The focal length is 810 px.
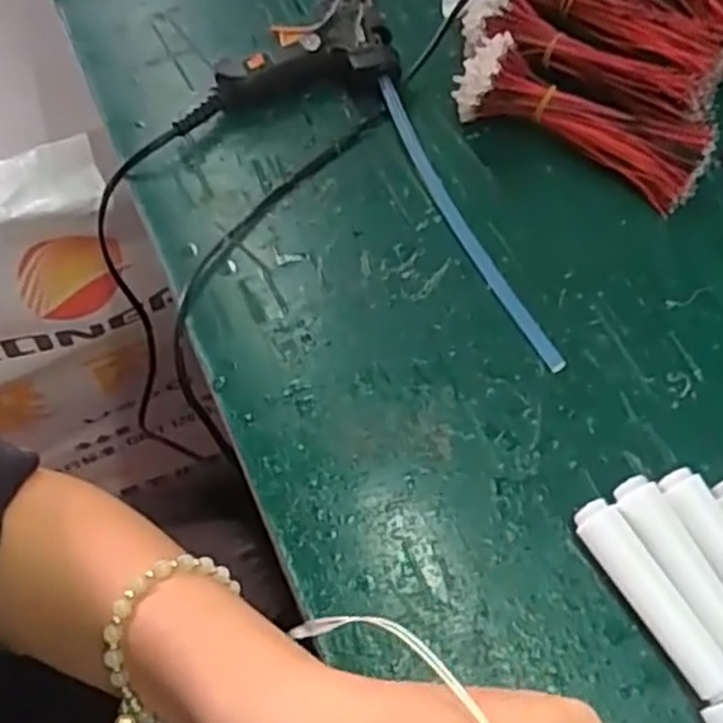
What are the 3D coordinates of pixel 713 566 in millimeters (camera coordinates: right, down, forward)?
(148, 86, 331)

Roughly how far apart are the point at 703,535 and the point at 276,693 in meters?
0.21

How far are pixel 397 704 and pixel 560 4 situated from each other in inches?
16.99

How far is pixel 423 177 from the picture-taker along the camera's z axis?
0.46m

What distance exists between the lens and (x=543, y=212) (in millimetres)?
445

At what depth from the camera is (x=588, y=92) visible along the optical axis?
0.47 meters

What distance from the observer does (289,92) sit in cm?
49.1

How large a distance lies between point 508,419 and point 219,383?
142mm

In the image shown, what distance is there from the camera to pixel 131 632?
0.25 meters

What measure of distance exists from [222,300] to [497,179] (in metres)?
0.17

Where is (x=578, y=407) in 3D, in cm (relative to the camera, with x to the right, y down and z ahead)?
(10.5, 2.3, 38.5)

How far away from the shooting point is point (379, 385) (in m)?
0.40

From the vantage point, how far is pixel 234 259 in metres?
0.44

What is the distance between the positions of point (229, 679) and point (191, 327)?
228 millimetres

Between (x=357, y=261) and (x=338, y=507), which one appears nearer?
(x=338, y=507)

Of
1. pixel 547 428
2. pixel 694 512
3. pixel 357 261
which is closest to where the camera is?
pixel 694 512

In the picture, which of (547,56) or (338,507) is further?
(547,56)

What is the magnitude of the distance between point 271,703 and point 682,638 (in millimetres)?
191

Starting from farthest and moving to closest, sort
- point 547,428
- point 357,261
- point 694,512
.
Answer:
1. point 357,261
2. point 547,428
3. point 694,512

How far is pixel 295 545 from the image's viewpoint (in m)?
0.35

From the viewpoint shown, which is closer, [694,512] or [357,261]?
[694,512]

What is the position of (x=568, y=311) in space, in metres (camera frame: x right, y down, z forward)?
(0.107, -0.025, 0.413)

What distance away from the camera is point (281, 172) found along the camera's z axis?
18.48 inches
